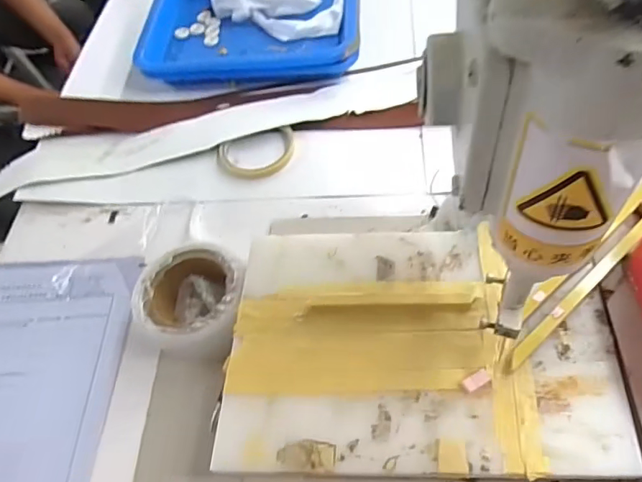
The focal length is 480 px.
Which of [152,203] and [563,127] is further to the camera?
[152,203]

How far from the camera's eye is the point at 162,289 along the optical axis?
460 mm

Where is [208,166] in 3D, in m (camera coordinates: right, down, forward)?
(-0.126, -0.085, 0.578)

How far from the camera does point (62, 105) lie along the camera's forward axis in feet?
2.11

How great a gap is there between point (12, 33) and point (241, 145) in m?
0.98

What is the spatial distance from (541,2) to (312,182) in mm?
411

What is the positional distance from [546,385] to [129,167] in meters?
0.50

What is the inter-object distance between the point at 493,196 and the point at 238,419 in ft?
0.83

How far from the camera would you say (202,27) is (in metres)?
0.69

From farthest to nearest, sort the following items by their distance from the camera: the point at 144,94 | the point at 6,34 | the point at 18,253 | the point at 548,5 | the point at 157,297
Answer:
the point at 6,34 → the point at 144,94 → the point at 18,253 → the point at 157,297 → the point at 548,5

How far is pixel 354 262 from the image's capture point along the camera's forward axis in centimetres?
42.2

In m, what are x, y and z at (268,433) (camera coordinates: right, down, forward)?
(-0.037, 0.140, 0.356)

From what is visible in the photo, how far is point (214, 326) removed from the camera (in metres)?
0.43

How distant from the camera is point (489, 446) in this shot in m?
0.32

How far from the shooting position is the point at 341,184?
0.55 metres

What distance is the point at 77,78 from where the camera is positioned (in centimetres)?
67.5

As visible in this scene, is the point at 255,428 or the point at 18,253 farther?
the point at 18,253

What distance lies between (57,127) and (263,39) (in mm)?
273

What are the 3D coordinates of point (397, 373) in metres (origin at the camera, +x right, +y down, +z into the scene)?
(0.059, 0.101, 0.361)

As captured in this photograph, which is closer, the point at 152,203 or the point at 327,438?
the point at 327,438

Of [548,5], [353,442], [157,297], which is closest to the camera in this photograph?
[548,5]

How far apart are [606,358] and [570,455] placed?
7.8 centimetres

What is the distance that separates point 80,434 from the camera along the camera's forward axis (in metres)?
0.44
